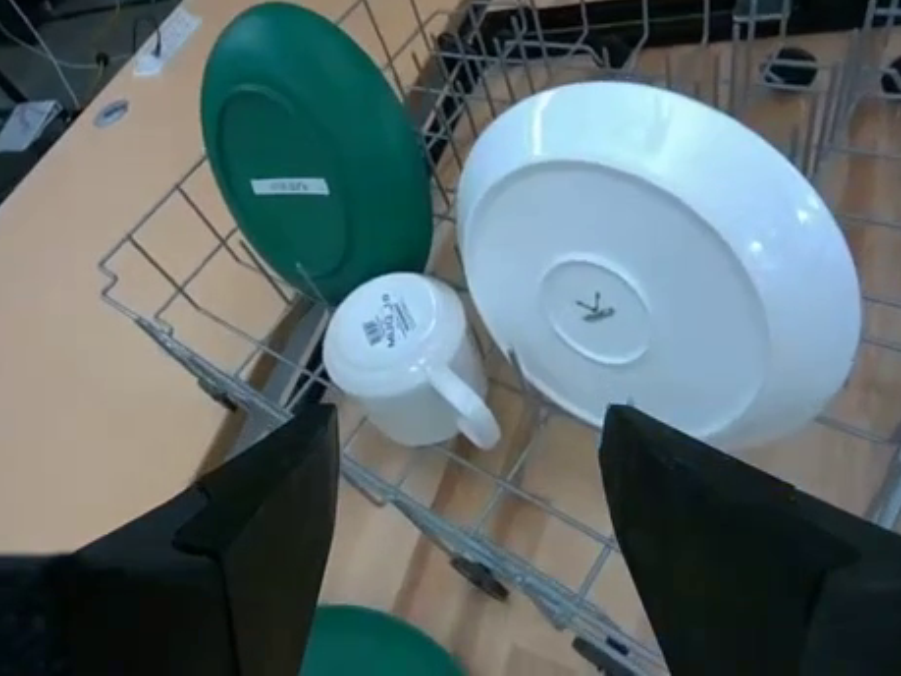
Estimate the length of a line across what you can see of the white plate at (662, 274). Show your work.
True size ≈ 20.0 cm
Opposite edges: (460, 227), (858, 296)
Size in the image = √((858 − 460)² + (296 − 227)²) = 404 px
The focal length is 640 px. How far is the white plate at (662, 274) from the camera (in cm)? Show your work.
Distance = focal length × true size ÷ size in the image = 640 × 20.0 ÷ 404 = 31.7 cm
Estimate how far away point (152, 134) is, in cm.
102.8
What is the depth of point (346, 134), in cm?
41.8
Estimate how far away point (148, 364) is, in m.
0.701
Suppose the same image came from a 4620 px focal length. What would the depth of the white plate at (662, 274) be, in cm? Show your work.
Distance = focal length × true size ÷ size in the image = 4620 × 20.0 ÷ 404 = 228.7 cm
